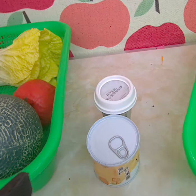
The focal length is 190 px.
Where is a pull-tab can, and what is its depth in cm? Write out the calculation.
Position in the image: (114, 150)
Edges: (88, 150), (139, 150)
Size in pixels = 139 - 88 = 51 px
True size: about 6.8 cm
Depth = focal length * true size / size in pixels = 190 * 6.8 / 51 = 25.3 cm
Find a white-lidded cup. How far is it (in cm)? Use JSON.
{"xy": [115, 94], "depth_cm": 31.0}
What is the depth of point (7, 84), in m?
0.421
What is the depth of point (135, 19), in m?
0.514
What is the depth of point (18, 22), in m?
0.484
